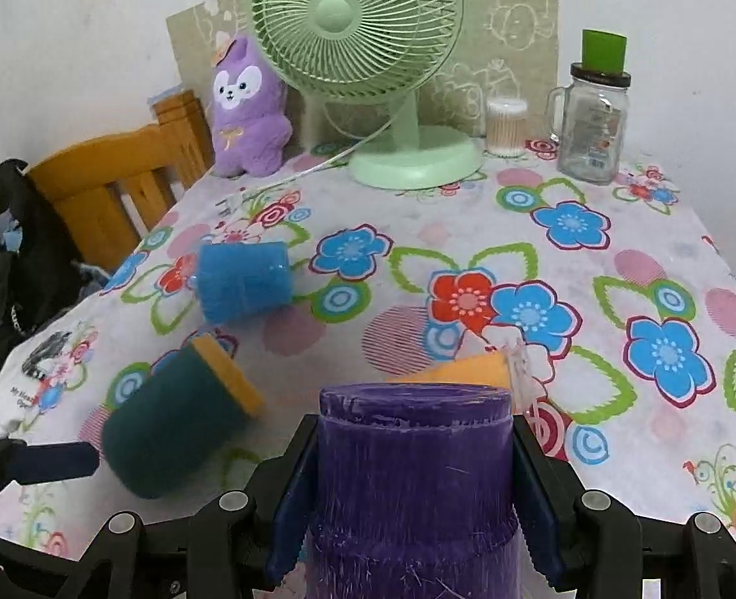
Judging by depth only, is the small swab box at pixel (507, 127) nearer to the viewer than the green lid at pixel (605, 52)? No
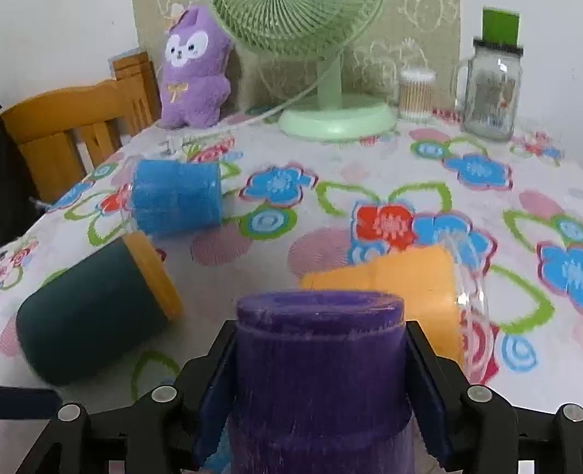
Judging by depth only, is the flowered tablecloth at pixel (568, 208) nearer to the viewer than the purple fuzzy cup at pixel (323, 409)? No
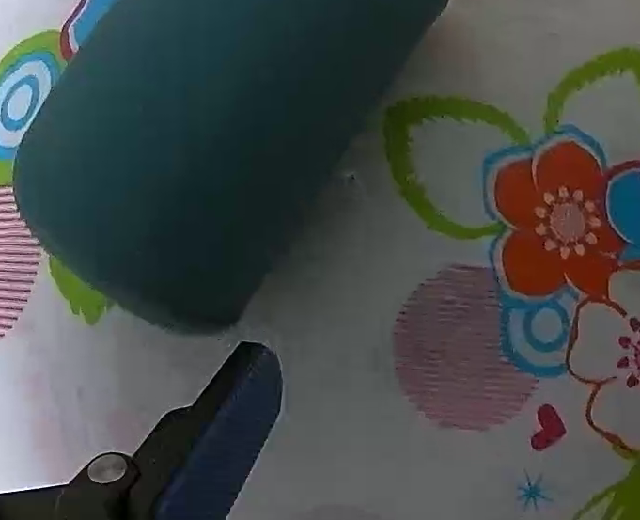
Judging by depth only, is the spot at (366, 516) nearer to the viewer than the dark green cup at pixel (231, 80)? No
